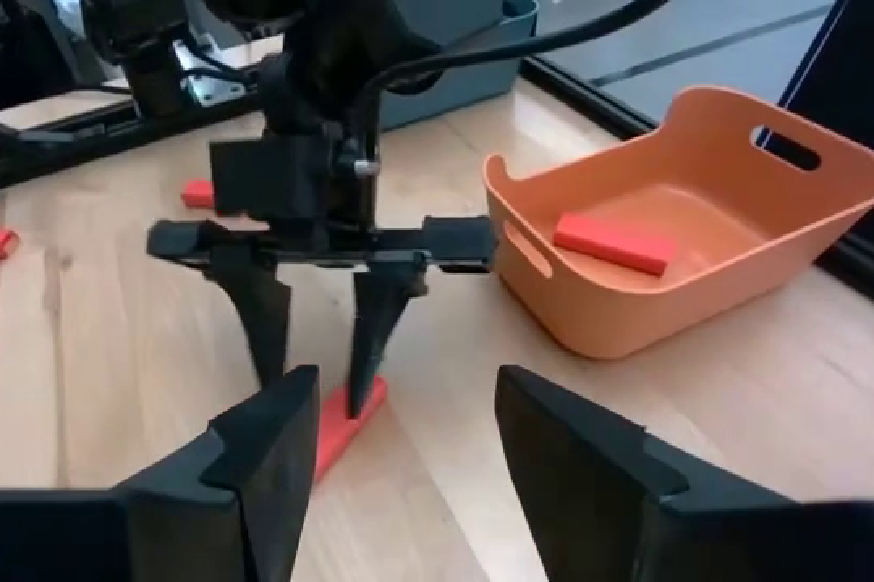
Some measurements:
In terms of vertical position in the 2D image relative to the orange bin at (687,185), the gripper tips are further down.
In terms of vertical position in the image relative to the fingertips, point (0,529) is further down.
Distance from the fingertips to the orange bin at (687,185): 15.2 inches.
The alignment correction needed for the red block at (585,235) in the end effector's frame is 5.7 inches right and 1.4 inches down.
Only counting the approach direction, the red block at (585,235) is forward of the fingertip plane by 10.4 inches.
